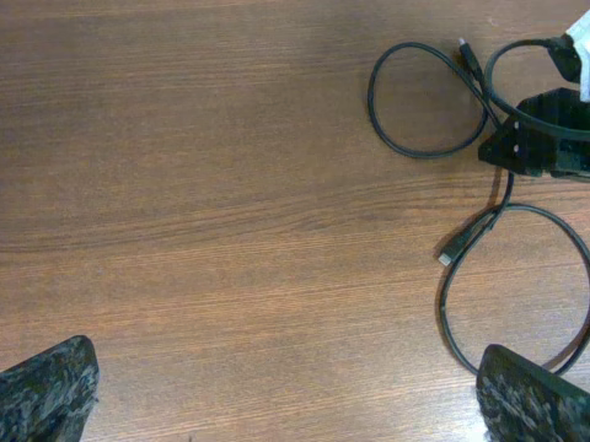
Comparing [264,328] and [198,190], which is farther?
[198,190]

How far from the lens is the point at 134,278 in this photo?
390 mm

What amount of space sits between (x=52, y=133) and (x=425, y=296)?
0.424 meters

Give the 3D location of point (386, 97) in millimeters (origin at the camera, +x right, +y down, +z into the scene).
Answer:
(102, -138, 445)

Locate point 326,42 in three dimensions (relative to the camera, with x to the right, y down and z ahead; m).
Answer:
(0.036, -0.206, 0.459)

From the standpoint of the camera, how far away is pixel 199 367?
0.373m

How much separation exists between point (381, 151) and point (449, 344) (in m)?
0.208

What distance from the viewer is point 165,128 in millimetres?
427

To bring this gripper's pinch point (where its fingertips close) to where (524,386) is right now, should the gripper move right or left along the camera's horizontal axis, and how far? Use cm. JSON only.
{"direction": "right", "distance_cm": 4.6}

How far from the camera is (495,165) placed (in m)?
0.430

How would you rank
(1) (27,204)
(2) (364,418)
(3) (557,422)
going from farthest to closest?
(1) (27,204)
(2) (364,418)
(3) (557,422)

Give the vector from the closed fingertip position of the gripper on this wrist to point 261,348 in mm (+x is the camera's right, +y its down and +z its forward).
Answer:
(-31, 87, 284)

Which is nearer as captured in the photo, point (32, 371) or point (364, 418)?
point (32, 371)

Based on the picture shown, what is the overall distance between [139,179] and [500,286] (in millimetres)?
385

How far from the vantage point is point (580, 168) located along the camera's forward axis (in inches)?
12.66

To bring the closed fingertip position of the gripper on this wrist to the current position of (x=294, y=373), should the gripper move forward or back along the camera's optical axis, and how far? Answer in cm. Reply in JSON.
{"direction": "forward", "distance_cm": 28.0}

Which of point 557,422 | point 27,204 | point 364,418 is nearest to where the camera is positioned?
point 557,422

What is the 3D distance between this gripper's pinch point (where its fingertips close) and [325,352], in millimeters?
301

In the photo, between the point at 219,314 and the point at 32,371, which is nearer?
the point at 32,371

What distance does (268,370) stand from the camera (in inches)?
14.76

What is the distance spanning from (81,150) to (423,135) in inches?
14.40

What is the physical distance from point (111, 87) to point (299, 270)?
0.941 ft

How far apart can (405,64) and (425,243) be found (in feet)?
0.684

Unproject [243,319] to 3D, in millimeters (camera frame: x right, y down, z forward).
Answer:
(-49, 95, 385)

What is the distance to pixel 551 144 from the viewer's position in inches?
12.84

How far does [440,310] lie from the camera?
392 millimetres

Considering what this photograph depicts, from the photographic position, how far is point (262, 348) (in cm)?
37.9
